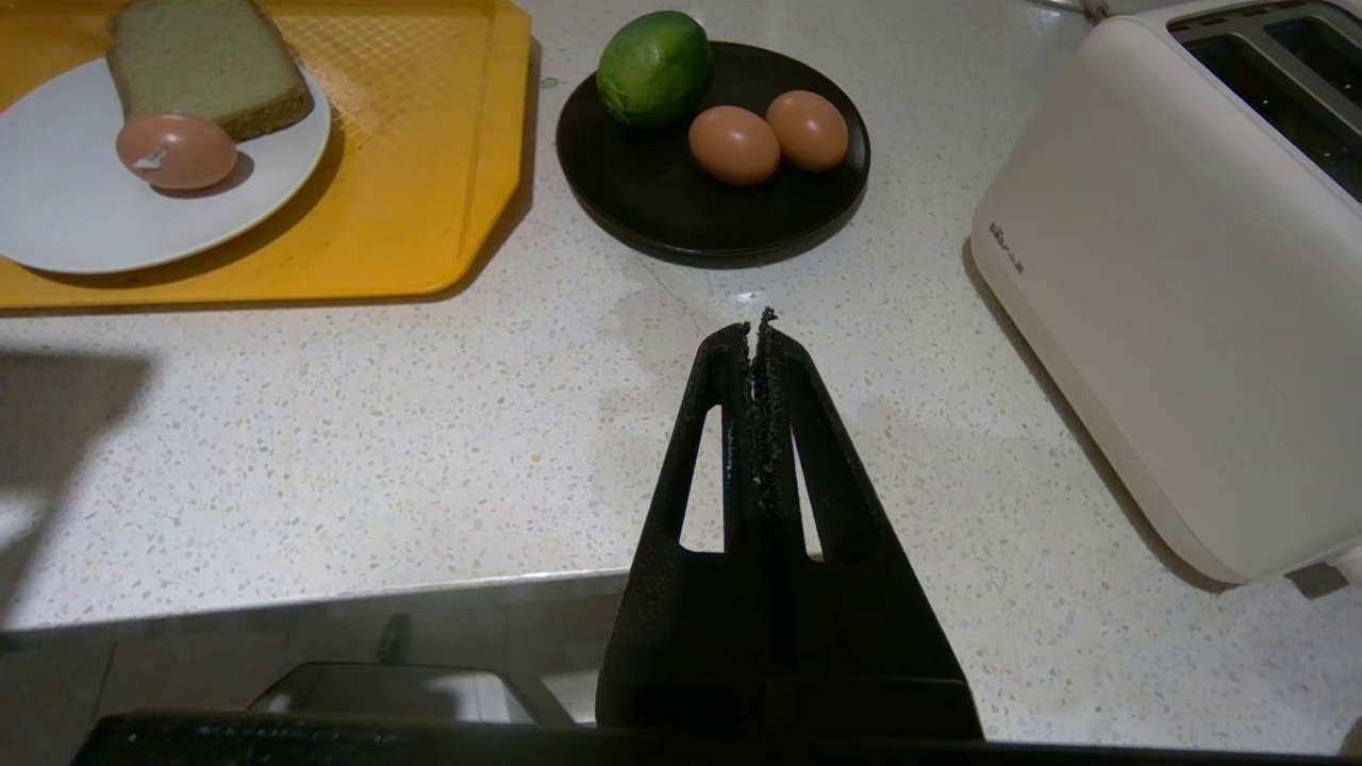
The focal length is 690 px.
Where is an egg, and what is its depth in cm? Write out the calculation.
Location: (735, 147)
Edge pixels: (692, 124), (775, 166)
Size in pixels = √((775 - 692)² + (166 - 124)²) = 93 px
True size ≈ 5.7 cm
Distance from the camera = focal length × true size / size in pixels = 690 × 5.7 / 93 = 42.3 cm
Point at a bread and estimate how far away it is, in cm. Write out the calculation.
Location: (200, 60)
Edge pixels: (111, 70), (298, 70)
Size in pixels = 298 - 111 = 187 px
True size ≈ 11.4 cm
Distance from the camera = focal length × true size / size in pixels = 690 × 11.4 / 187 = 42.1 cm
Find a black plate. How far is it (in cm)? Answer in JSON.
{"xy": [693, 219], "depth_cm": 42.1}
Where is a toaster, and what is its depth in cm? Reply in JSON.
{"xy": [1165, 240], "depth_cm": 28.2}
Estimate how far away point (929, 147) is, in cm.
47.6
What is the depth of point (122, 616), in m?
0.299
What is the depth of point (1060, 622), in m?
0.320
